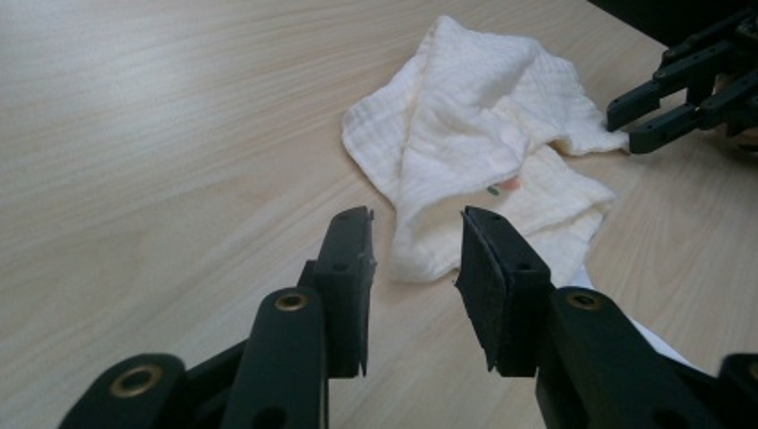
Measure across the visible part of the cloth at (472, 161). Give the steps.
Real size ≈ 16.0 cm
Endpoints: (344, 127), (612, 198)
Size in the image = √((612 − 344)² + (198 − 127)²) = 277 px
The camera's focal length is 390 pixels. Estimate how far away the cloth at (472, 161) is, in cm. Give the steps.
Depth = focal length × real size / size in the image = 390 × 16.0 / 277 = 22.5 cm
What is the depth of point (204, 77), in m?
0.22
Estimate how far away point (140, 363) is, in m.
0.06
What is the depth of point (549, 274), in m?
0.07
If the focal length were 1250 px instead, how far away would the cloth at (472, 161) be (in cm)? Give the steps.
Depth = focal length × real size / size in the image = 1250 × 16.0 / 277 = 72.2 cm
